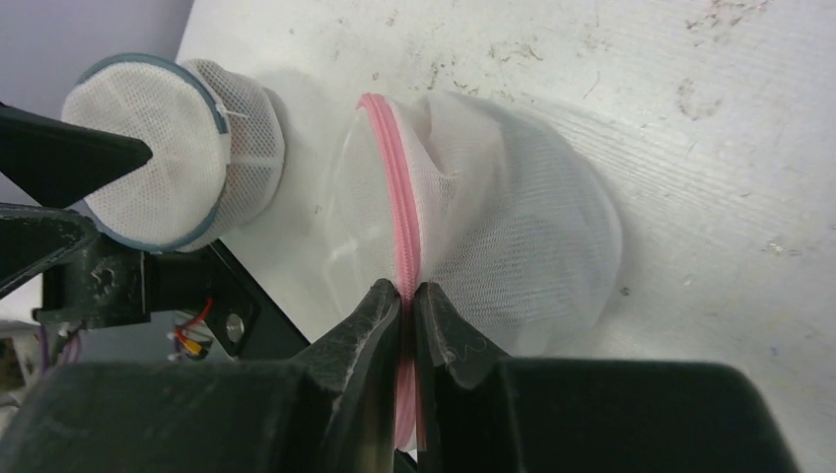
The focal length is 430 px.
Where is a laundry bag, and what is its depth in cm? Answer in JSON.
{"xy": [195, 108], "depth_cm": 33.9}
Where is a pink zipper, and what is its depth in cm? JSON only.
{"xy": [410, 250], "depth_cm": 13.6}
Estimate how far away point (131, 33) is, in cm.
56.6
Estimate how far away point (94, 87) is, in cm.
35.3
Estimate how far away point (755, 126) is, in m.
0.216
